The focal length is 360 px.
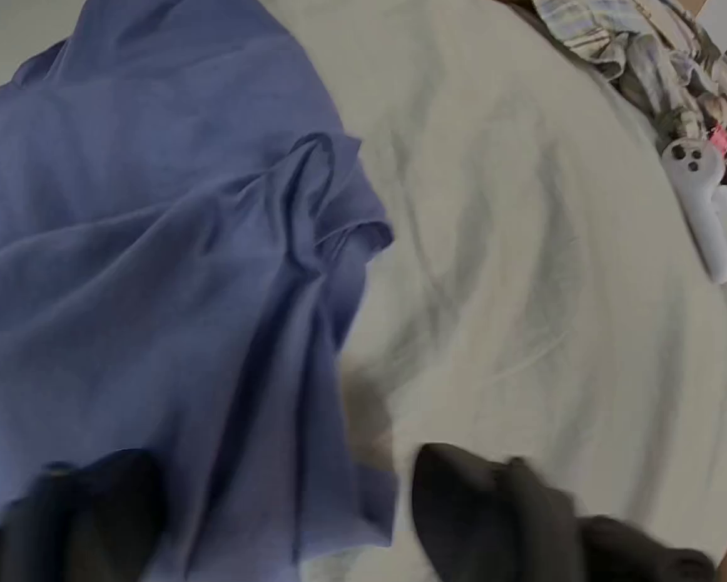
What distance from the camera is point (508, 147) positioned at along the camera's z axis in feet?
0.64

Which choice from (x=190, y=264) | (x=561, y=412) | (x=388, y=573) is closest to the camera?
(x=388, y=573)

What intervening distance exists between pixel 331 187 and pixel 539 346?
12.7 cm

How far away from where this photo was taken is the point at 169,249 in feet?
0.56

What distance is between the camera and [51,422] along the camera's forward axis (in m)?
0.13

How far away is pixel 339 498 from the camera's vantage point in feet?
0.48

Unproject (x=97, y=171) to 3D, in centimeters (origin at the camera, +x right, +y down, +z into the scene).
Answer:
(-13.1, -6.2, 13.7)

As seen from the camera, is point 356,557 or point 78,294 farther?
point 78,294

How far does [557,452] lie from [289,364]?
13.2 centimetres

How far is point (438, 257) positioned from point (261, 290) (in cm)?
8.9

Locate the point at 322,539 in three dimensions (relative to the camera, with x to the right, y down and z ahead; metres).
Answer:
(-0.014, 0.115, 0.139)

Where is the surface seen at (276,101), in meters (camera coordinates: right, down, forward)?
(-0.042, -0.101, 0.168)

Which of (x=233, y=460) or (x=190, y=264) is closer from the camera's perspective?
(x=233, y=460)

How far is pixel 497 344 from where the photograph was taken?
0.15 m

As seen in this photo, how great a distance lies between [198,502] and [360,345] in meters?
0.10

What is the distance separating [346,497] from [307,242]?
129 mm

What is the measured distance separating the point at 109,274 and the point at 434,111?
208 millimetres

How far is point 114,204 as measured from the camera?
164 mm

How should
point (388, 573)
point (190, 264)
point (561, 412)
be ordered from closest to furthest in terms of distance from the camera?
point (388, 573)
point (561, 412)
point (190, 264)

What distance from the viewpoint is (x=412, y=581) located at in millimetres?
107

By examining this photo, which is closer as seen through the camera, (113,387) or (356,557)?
(356,557)

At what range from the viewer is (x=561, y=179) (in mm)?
195

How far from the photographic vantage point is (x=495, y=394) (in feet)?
0.46
